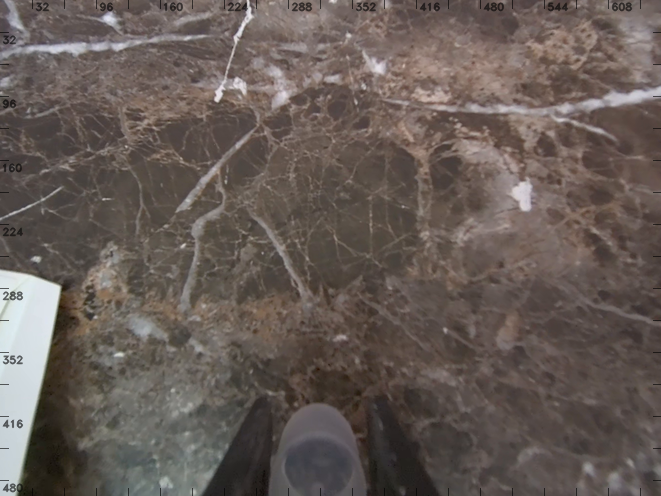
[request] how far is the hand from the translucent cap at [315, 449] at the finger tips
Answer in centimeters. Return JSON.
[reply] {"answer_cm": 1.3}
